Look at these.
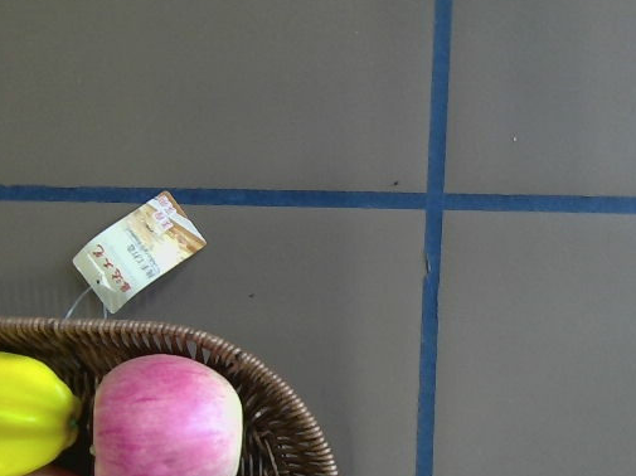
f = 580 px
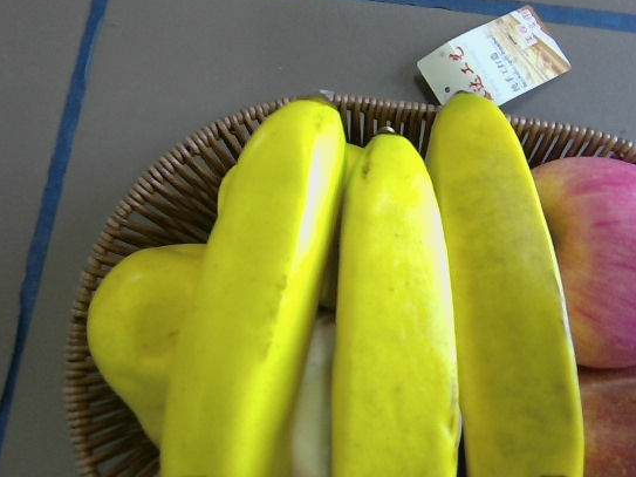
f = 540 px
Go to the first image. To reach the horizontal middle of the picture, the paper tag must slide right.
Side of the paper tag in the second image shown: right.
